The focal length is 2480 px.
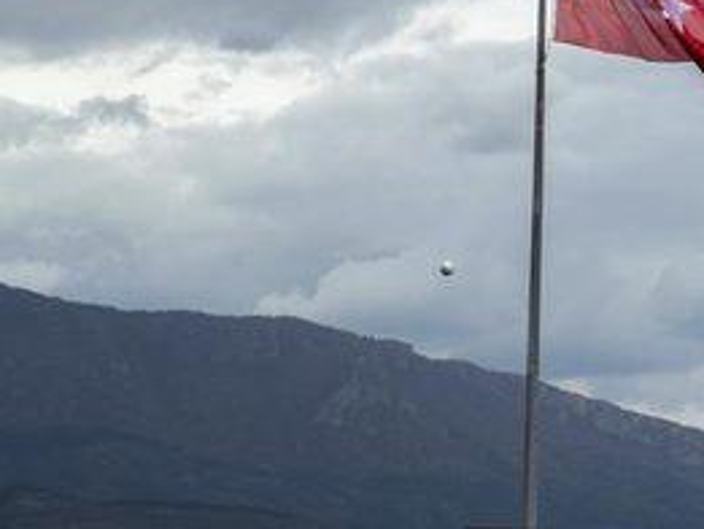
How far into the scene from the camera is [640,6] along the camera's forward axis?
39405 mm

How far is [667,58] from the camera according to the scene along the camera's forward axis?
39.0 m

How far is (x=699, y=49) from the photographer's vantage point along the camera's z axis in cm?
3869

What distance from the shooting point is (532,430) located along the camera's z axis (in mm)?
44198

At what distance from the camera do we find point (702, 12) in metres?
39.4
